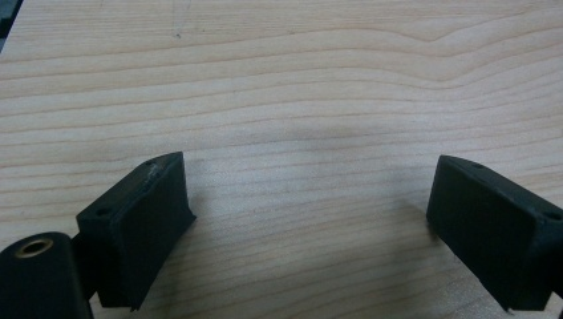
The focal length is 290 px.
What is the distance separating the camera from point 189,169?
0.109 m

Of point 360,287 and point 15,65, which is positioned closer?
point 360,287

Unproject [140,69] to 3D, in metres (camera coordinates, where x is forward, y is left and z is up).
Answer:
(0.129, 0.064, 0.041)

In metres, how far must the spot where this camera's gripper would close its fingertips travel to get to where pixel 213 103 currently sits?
0.050

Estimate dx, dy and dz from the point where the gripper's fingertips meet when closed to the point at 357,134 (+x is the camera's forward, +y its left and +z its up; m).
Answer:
(0.002, -0.021, 0.017)

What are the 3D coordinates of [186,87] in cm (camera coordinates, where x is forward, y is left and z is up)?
(12.6, 4.1, 3.2)

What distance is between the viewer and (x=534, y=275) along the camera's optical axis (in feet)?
0.198

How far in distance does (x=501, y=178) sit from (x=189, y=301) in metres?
0.094

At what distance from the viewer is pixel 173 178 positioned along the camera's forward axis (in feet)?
0.263

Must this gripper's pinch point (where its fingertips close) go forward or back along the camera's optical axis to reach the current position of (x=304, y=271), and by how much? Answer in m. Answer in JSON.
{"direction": "back", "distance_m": 0.020}

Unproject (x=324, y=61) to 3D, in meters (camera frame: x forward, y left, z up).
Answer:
(0.133, -0.020, 0.045)

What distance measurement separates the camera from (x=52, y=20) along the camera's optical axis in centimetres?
14.3

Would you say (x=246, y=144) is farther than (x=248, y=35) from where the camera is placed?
No

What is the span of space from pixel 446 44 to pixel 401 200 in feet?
0.282

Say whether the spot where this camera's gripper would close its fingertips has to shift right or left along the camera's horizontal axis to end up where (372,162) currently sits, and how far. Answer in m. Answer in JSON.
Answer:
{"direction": "right", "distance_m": 0.025}

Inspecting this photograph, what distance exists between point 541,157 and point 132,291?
146 mm

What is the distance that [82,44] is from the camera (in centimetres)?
13.6

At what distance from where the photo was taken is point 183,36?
13.9 centimetres

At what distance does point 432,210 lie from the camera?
9.7 cm

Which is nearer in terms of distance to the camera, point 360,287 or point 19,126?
point 360,287

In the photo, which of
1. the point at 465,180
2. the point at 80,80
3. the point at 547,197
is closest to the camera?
the point at 465,180

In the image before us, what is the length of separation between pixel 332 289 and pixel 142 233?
0.059 m

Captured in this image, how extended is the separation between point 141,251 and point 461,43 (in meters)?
0.160

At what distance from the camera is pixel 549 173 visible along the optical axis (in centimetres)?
10.8

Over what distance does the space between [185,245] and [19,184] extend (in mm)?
67

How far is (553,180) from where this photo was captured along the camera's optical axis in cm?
10.7

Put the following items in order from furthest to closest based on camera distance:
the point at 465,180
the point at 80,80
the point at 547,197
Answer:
the point at 80,80, the point at 547,197, the point at 465,180
